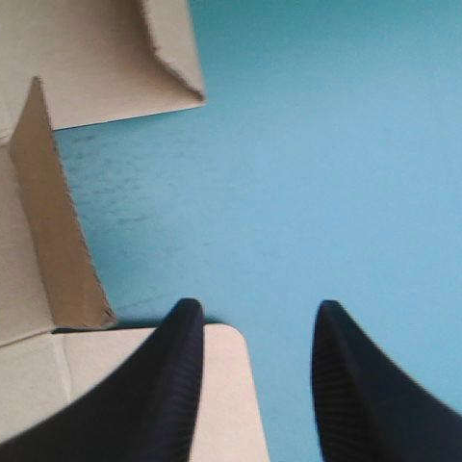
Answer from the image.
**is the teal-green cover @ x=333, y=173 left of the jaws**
No.

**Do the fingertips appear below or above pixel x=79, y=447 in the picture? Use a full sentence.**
In the picture, the fingertips are above pixel x=79, y=447.

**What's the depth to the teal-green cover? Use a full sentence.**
The teal-green cover lies at roughly 0.301m from the camera.

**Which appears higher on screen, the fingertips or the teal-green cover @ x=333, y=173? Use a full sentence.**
In the image, the teal-green cover @ x=333, y=173 appears higher than the fingertips.

